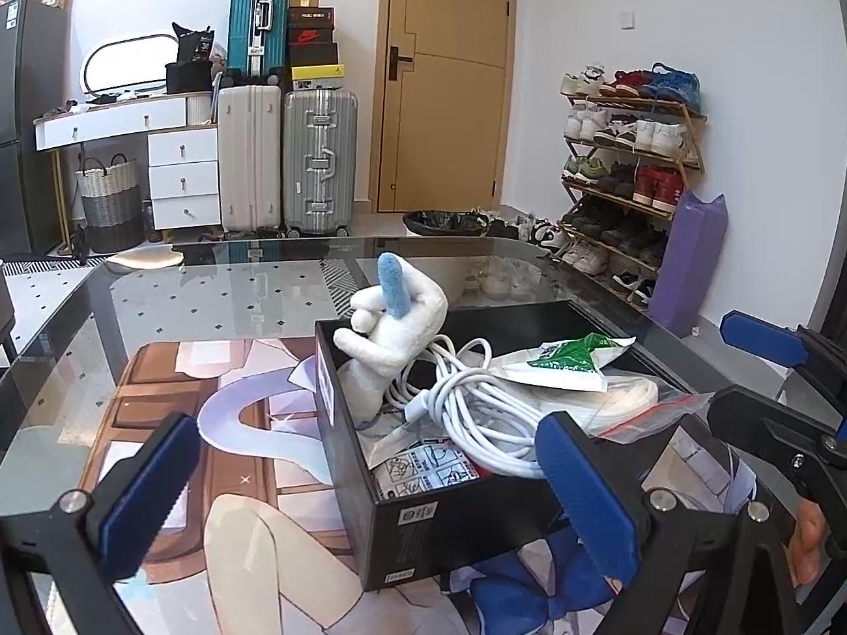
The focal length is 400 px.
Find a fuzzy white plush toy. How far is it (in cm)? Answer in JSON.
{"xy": [398, 328], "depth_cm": 18.2}
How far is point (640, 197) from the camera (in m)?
1.29
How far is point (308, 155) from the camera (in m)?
1.77
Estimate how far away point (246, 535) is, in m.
0.16
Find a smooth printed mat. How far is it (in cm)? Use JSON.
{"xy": [255, 550], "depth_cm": 15.7}
